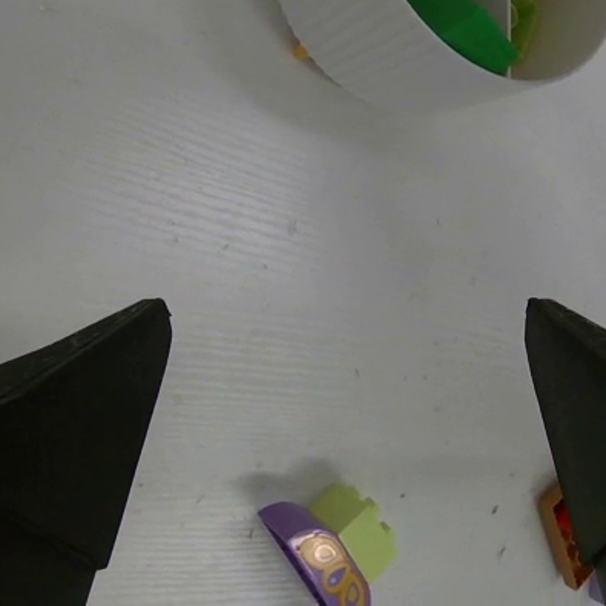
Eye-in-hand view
(1) Whats the length of the pale yellow-green brick
Give it in metres. No need to be exact. Return JSON.
Solution: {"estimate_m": 0.04}
(2) How wide is the pale yellow-green brick, so I know how far to open the claw? Give it in metres. No need to be exact. Return JSON.
Solution: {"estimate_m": 0.02}
(3) In three-dimensional space, how far apart are the dish at (332, 8) and the pale yellow-green brick at (359, 526)? Give it in metres. No need to be exact. Return JSON.
Solution: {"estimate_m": 0.22}
